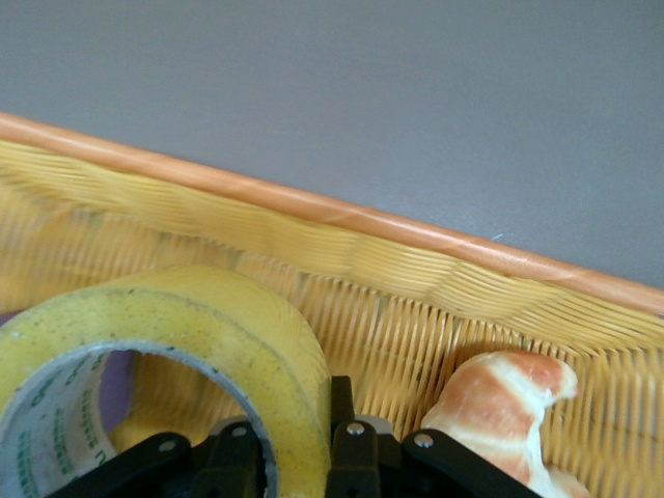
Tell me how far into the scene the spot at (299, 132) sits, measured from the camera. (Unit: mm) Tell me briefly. About 237 millimetres from the camera.
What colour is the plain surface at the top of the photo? The plain surface at the top is grey.
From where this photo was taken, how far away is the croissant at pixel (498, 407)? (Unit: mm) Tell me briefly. Depth: 190 millimetres.
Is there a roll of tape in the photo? Yes, there is.
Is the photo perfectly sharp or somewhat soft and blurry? Somewhat soft and blurry.
